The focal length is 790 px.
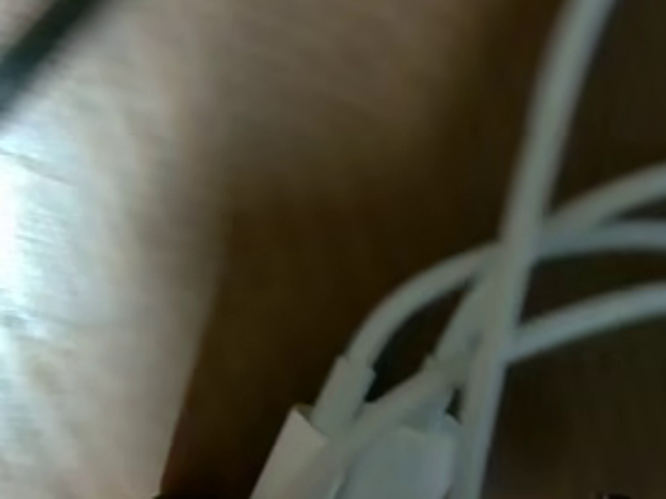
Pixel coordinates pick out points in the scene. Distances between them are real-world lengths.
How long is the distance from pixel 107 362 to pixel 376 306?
0.100 ft

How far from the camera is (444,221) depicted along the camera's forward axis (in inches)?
3.43

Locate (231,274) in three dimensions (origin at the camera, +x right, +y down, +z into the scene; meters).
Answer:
(-0.011, 0.003, 0.087)

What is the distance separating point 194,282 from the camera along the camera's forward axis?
8.7 cm

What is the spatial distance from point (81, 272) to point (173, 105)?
0.021 meters

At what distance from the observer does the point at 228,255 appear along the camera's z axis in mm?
86

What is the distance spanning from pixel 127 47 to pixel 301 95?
1.7 centimetres

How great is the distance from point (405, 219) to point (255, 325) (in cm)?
2.1

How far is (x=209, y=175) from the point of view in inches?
3.28

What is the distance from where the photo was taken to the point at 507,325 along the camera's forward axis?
0.281ft

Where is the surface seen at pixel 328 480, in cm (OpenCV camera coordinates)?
(0.0, 2.6, 8.9)

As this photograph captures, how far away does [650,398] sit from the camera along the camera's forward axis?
95 mm

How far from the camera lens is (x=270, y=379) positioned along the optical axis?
0.092 m

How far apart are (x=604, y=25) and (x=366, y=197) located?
0.102 feet

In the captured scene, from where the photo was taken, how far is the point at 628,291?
89mm

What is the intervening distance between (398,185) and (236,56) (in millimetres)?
22

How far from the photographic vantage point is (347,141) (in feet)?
0.274

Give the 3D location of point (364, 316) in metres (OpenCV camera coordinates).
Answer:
(0.004, 0.008, 0.090)
